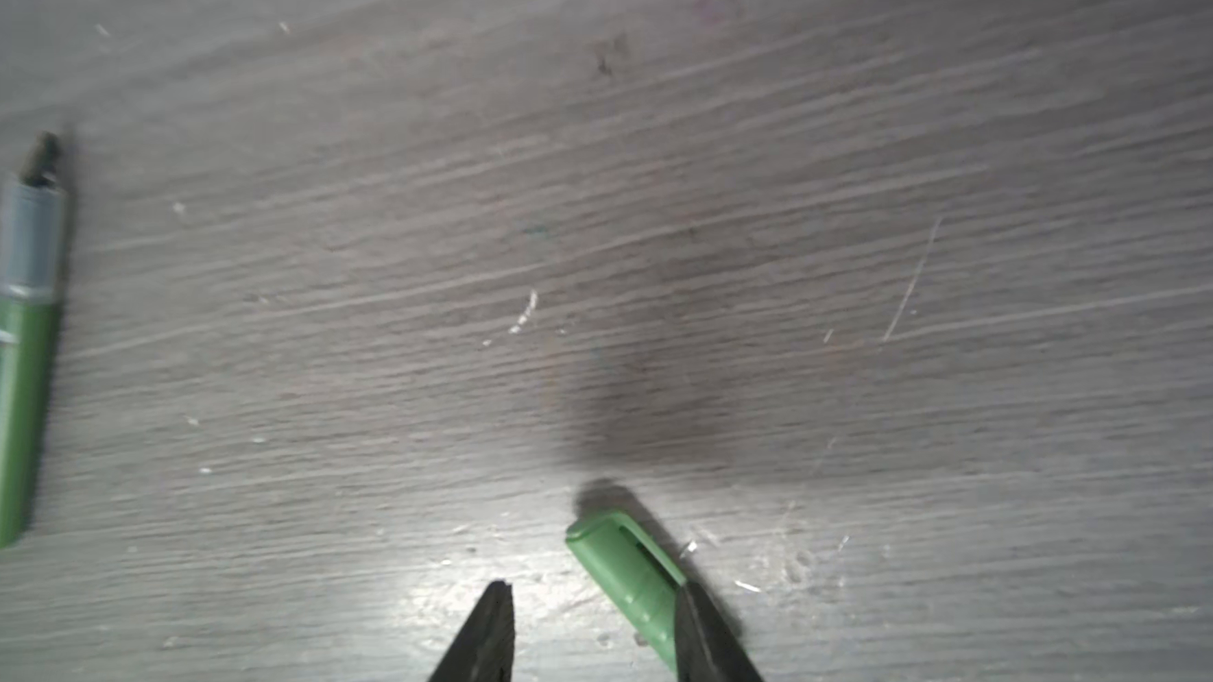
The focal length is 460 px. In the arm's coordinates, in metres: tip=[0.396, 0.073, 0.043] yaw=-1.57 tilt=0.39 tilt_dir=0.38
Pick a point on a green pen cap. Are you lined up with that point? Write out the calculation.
Green pen cap: at (628, 565)
Where the gripper would land: (617, 547)
Offset right in the image ≈ 0.003 m
Offset up in the image ≈ -0.004 m
Image right, in the arm's axes = (cos(yaw), sin(yaw)) = (cos(-1.57), sin(-1.57)) = (0.001, -1.000)
Image up, in the arm's axes = (-sin(yaw), cos(yaw)) = (1.000, 0.001)
Move = offset right * image right + offset up * image up = 0.003 * (0.001, -1.000) + (-0.004) * (1.000, 0.001) = (-0.004, -0.003) m
New position = tip + move = (0.396, 0.073) + (-0.004, -0.003) = (0.392, 0.070) m
Length of the move = sqrt((-0.004)^2 + (-0.003)^2) = 0.005 m
Lined up (within 0.02 m)? 0.005 < 0.02, so yes
